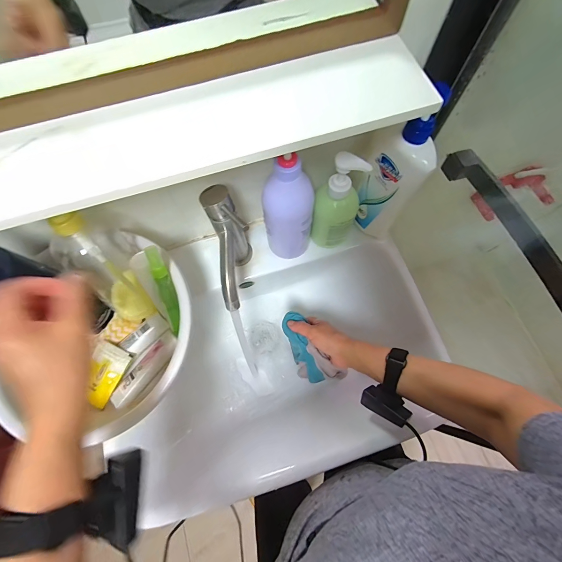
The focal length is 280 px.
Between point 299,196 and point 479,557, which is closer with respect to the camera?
point 479,557

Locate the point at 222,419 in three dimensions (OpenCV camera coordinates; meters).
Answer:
(-0.116, 0.273, 0.562)

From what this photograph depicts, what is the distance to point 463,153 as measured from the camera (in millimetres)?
406

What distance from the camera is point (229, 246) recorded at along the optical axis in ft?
1.443

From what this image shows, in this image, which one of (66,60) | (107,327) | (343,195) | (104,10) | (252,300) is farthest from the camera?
(104,10)

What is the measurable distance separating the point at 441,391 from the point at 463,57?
0.417m

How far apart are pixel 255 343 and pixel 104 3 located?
1105 mm

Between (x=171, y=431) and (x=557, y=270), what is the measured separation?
2.072ft

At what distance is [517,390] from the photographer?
0.322 metres

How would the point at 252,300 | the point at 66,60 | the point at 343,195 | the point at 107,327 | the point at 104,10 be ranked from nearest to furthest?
the point at 66,60, the point at 343,195, the point at 107,327, the point at 252,300, the point at 104,10

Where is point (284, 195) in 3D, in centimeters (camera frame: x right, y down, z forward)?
(0.5, -11.9, 39.6)

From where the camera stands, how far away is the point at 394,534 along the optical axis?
210mm

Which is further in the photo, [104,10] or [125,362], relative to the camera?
[104,10]

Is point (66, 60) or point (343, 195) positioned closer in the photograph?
point (66, 60)

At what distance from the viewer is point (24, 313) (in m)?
0.230

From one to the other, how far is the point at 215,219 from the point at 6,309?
10.24 inches

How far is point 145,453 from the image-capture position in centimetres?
47.1

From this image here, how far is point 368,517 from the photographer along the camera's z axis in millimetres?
228

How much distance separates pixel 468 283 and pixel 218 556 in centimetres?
134.3

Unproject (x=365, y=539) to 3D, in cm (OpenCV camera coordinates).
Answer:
(6.4, 19.5, 21.4)

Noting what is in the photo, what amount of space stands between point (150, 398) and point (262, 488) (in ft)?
0.774

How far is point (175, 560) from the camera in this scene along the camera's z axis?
106.1 centimetres

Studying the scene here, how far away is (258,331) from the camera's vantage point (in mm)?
653
